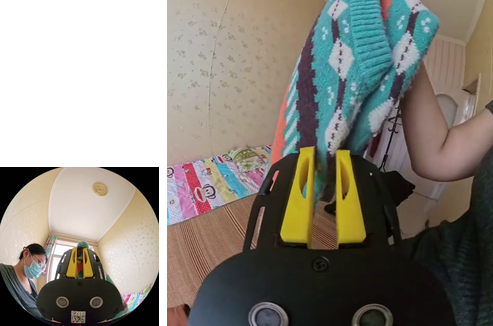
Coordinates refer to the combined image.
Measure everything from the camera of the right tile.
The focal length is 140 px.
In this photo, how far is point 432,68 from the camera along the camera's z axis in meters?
1.69

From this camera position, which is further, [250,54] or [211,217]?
[250,54]

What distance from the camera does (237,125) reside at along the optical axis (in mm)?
1232

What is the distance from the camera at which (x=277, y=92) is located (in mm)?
1463

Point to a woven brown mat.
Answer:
(197,249)

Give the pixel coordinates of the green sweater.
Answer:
(356, 55)

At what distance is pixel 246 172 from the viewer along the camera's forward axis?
3.549 ft

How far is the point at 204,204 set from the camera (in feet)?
2.16

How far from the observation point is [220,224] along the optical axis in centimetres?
59.2

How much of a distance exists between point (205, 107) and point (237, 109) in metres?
0.32

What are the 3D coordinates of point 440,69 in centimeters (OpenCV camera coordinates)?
(183.0, -148.1, 162.5)

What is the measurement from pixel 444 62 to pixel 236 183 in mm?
3156

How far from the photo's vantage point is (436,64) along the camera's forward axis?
1.63 meters

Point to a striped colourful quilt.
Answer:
[191, 193]

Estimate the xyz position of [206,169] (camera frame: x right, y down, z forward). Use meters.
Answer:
(-1.035, 0.072, 0.944)

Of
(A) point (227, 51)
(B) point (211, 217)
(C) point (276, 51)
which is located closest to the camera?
(B) point (211, 217)

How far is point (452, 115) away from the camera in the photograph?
5.859 ft

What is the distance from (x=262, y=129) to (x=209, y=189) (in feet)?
3.02

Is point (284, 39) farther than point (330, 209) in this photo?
Yes

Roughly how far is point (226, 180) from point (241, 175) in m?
0.14
